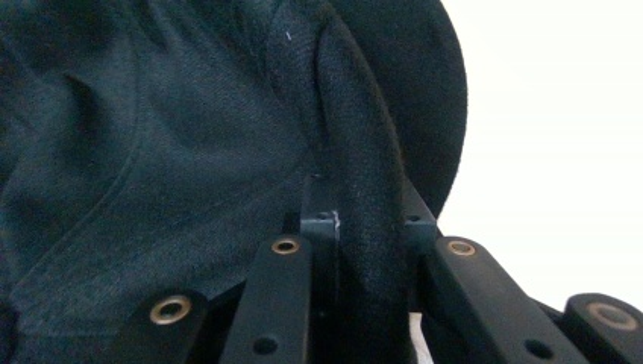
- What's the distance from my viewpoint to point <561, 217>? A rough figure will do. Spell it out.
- Seventeen centimetres
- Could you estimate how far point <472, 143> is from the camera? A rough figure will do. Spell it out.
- Seventeen centimetres
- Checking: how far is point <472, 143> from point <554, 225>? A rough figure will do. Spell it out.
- Six centimetres
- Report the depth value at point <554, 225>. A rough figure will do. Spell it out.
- Seventeen centimetres
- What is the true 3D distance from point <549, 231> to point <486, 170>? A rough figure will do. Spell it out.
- Four centimetres
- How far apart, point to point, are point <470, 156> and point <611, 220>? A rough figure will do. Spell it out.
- Eight centimetres
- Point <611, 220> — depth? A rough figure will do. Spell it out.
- Sixteen centimetres
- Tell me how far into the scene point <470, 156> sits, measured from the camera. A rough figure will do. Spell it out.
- Seventeen centimetres
